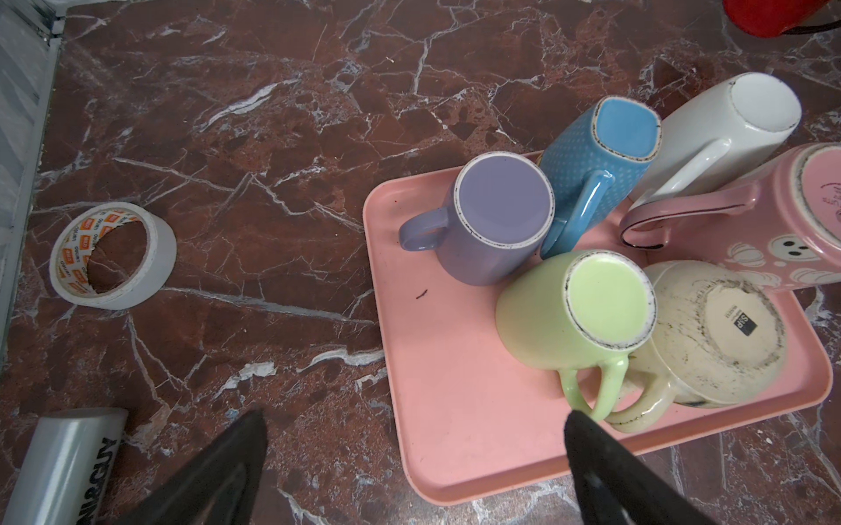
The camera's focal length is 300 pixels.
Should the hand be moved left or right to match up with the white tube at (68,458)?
left

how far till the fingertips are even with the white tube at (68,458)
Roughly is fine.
about 70 millimetres

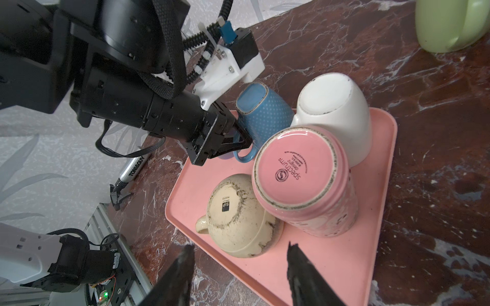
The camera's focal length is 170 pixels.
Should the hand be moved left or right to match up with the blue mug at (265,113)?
right

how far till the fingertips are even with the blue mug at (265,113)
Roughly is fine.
about 170 millimetres

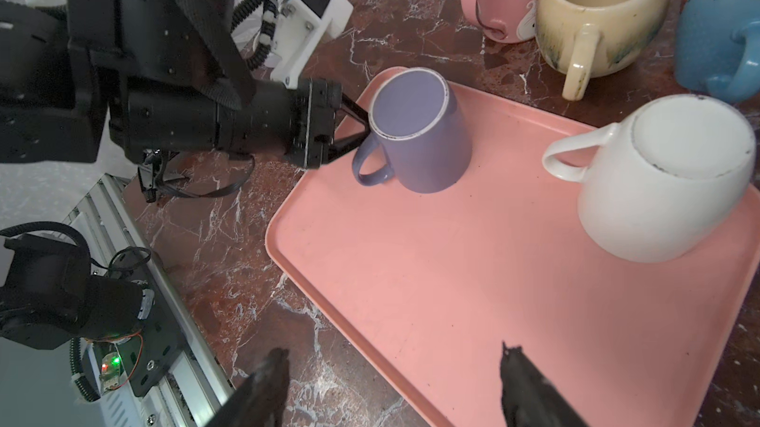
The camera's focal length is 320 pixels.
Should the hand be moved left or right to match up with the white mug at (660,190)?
right

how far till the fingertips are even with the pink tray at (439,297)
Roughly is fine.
about 148 millimetres

